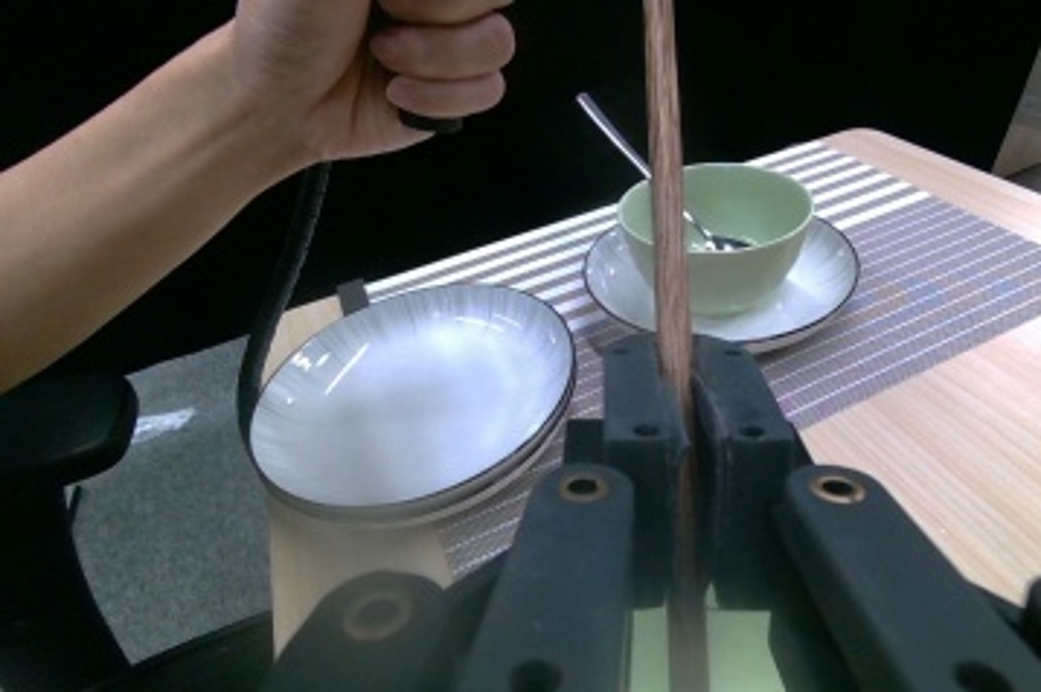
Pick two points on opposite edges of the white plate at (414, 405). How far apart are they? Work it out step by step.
Real size ≈ 17.2 cm
Opposite edges: (261, 476), (568, 336)
Size in pixels = √((568 - 261)² + (476 - 336)²) = 337 px
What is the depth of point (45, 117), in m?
0.976
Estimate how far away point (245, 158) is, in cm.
23.9
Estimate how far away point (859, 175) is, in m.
0.566
